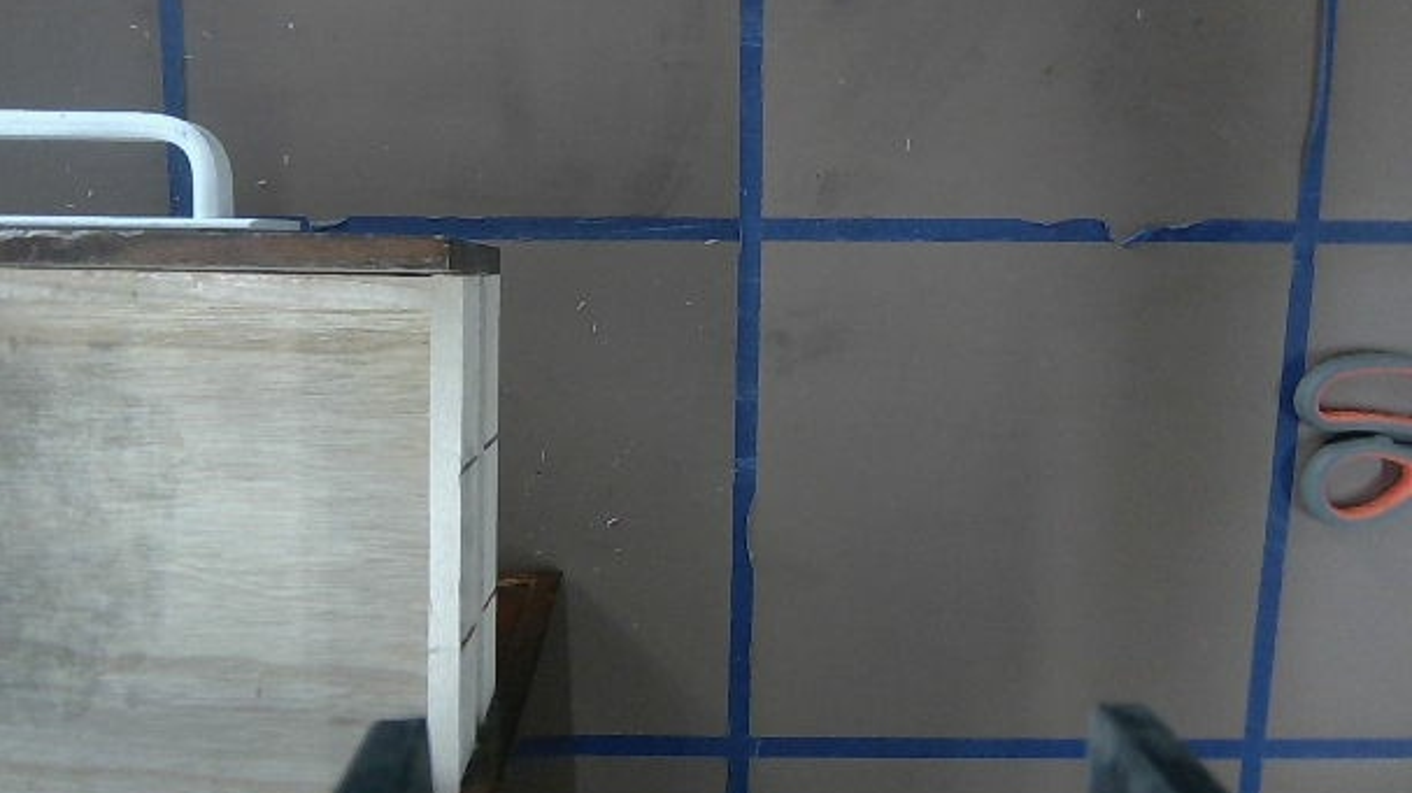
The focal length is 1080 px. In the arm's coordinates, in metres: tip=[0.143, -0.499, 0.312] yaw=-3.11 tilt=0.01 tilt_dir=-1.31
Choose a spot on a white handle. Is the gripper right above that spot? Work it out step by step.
White handle: pixel (198, 145)
Spot straight below the gripper: (708, 412)
Gap right in the picture ≈ -0.149 m
Gap up in the picture ≈ 0.105 m
Picture right, in the arm's axes = (cos(yaw), sin(yaw)) = (cos(-3.11), sin(-3.11)) = (-1.000, -0.032)
Picture up, in the arm's axes = (-sin(yaw), cos(yaw)) = (0.032, -1.000)
Move = gap right × picture right + gap up × picture up = -0.149 × (-1.000, -0.032) + 0.105 × (0.032, -1.000) = (0.152, -0.100) m
Target = tip + move = (0.143, -0.499) + (0.152, -0.100) = (0.295, -0.599) m
Length of the move = √(0.152² + (-0.100)²) = 0.182 m
Lined up (within 0.02 m)? 0.182 ≥ 0.02, so no
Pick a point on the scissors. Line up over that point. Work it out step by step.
Scissors: pixel (1378, 436)
Spot straight below the gripper: (708, 412)
Gap right in the picture ≈ 0.292 m
Gap up in the picture ≈ -0.017 m
Picture right, in the arm's axes = (cos(yaw), sin(yaw)) = (cos(-3.11), sin(-3.11)) = (-1.000, -0.032)
Picture up, in the arm's axes = (-sin(yaw), cos(yaw)) = (0.032, -1.000)
Move = gap right × picture right + gap up × picture up = 0.292 × (-1.000, -0.032) + (-0.017) × (0.032, -1.000) = (-0.293, 0.008) m
Target = tip + move = (0.143, -0.499) + (-0.293, 0.008) = (-0.150, -0.491) m
Length of the move = √((-0.293)² + 0.008²) = 0.293 m
Lined up already (within 0.02 m)? 0.293 ≥ 0.02, so no
